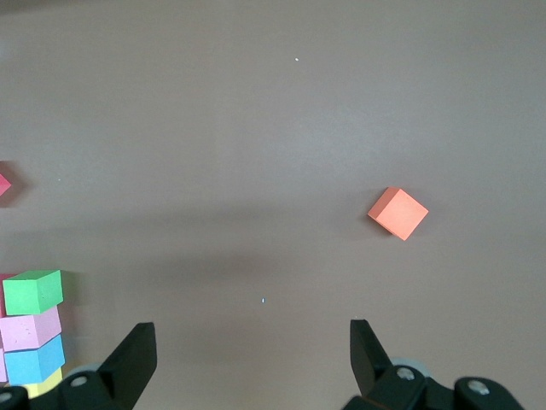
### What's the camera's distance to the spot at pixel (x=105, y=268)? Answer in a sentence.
The depth is 24.1 inches.

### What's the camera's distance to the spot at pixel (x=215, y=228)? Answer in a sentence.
The depth is 23.5 inches.

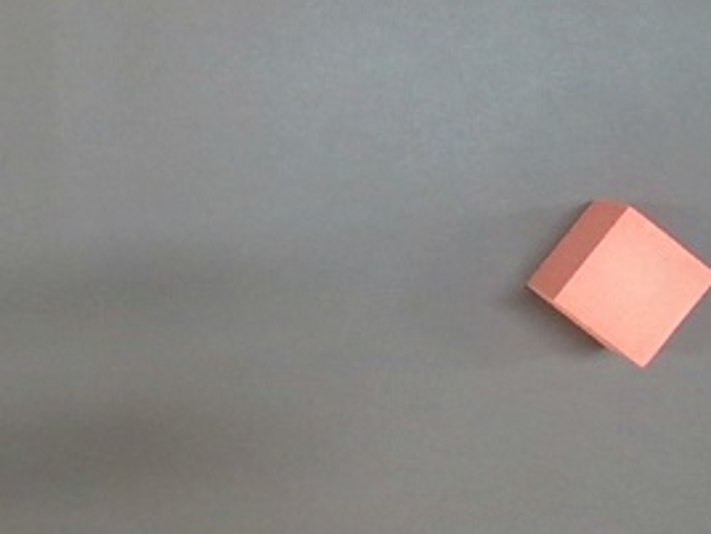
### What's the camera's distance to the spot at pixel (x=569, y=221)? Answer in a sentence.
The depth is 23.5 inches.

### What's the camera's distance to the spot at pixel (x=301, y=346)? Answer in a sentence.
The depth is 23.3 inches.

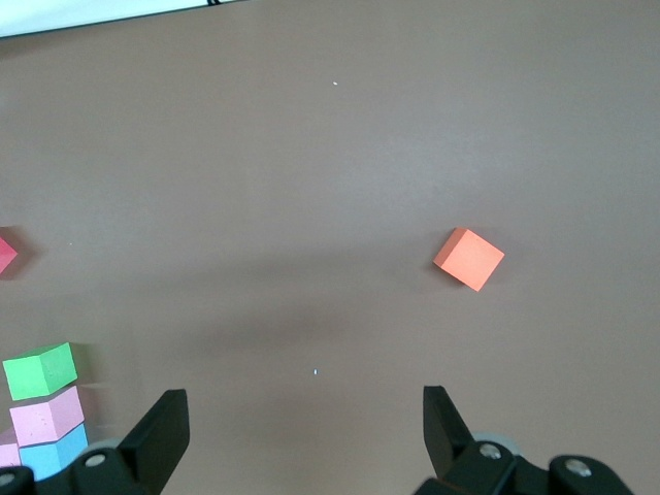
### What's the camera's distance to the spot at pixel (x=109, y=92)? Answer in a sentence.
The depth is 23.4 inches.

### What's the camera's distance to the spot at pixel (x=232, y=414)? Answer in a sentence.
The depth is 24.8 inches.

